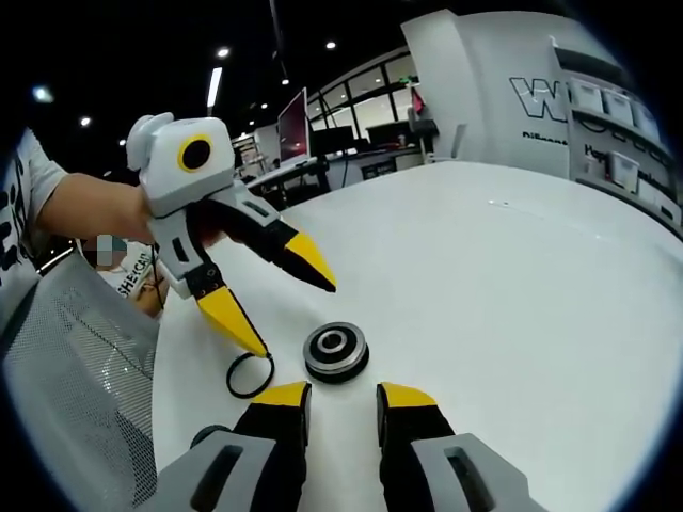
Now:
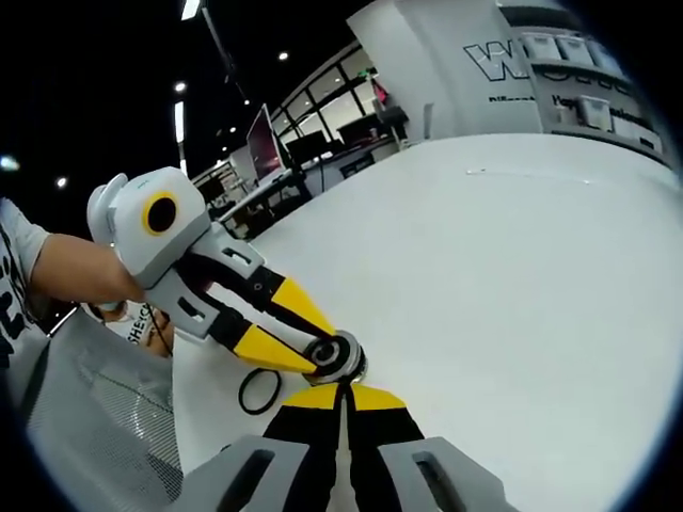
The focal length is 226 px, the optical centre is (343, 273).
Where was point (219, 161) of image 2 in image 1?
[243, 134]
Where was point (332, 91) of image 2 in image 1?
[370, 90]
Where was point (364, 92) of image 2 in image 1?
[401, 98]
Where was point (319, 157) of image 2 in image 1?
[343, 151]
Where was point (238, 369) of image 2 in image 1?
[230, 347]
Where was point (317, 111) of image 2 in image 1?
[351, 106]
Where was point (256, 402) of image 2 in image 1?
[245, 386]
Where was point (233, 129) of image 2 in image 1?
[264, 105]
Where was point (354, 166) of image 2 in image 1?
[375, 169]
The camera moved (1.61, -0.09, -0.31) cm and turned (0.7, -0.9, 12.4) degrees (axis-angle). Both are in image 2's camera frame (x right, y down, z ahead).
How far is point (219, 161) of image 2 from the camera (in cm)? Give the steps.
Match in image 1: (243, 134)
Lens distortion: too large to triangulate
Depth by eye ≈ 411.0 cm
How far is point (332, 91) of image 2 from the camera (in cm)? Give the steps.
Match in image 1: (370, 90)
Lens distortion: too large to triangulate
Depth by eye ≈ 284.4 cm
